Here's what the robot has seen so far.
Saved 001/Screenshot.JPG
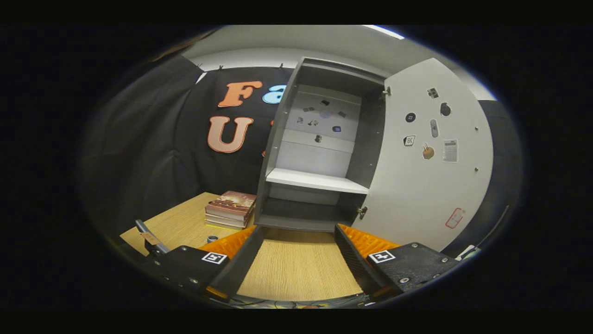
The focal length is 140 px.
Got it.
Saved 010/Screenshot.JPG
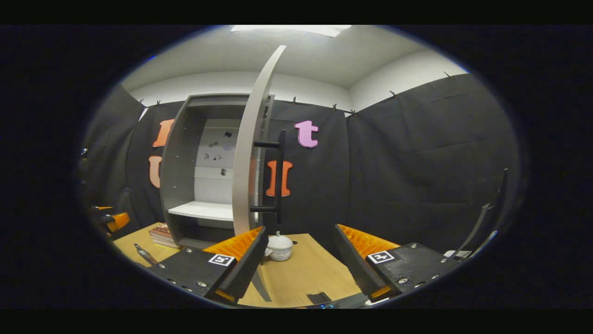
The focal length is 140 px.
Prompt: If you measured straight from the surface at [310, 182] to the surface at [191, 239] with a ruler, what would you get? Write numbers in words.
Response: seven hundred sixty-eight millimetres

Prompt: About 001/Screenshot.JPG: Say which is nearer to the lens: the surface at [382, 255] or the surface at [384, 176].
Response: the surface at [382, 255]

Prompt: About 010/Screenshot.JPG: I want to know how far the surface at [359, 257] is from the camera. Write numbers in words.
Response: seventy-seven millimetres

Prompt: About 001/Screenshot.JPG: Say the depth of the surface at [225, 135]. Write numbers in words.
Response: seven hundred seventy-four millimetres

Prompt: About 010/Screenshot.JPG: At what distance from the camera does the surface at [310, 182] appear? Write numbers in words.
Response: eight hundred forty-four millimetres

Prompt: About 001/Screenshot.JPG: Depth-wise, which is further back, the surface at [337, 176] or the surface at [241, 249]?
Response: the surface at [337, 176]

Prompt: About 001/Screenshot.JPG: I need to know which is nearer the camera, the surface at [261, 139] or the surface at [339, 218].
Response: the surface at [339, 218]

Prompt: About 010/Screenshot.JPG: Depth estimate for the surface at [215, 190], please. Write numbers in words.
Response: seven hundred thirteen millimetres

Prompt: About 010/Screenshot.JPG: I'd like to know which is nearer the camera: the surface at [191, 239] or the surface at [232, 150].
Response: the surface at [191, 239]

